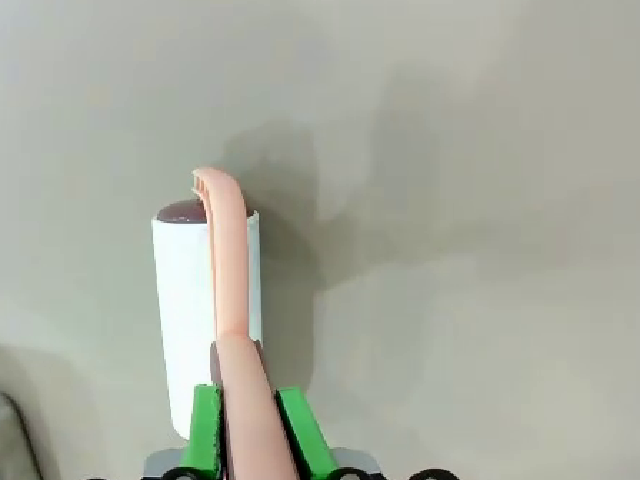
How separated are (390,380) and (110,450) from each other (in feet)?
0.630

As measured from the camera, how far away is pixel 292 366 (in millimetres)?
240

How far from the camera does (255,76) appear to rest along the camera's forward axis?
0.214 meters

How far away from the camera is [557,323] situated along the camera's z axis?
0.658ft

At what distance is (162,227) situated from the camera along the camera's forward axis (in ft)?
0.602

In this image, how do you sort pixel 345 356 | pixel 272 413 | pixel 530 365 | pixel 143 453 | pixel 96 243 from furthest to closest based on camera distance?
pixel 143 453 > pixel 96 243 > pixel 345 356 > pixel 530 365 > pixel 272 413

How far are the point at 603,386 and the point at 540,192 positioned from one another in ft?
0.299

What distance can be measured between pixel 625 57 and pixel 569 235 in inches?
2.97

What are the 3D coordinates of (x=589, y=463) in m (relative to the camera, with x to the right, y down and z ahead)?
(0.132, 0.103, 0.208)

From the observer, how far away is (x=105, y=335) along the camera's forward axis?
10.66 inches

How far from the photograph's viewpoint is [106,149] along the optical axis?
0.797ft

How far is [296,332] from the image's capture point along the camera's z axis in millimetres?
235

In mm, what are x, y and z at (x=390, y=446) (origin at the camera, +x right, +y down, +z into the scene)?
(36, 99, 235)

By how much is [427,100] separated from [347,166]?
0.043 m

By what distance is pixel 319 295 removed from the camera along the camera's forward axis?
0.228m

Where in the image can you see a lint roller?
(209, 302)

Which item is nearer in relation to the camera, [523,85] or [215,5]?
[523,85]

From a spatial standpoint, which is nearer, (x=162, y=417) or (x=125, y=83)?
(x=125, y=83)
